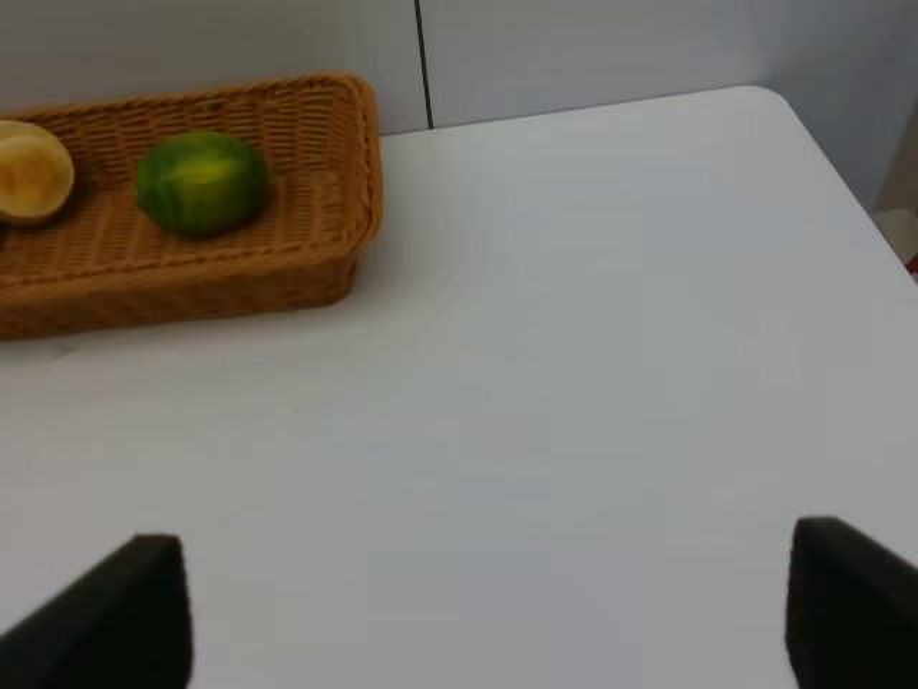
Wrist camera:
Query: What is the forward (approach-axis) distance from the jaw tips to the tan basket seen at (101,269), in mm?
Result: Roughly 381 millimeters.
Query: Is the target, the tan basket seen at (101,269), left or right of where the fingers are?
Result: Left.
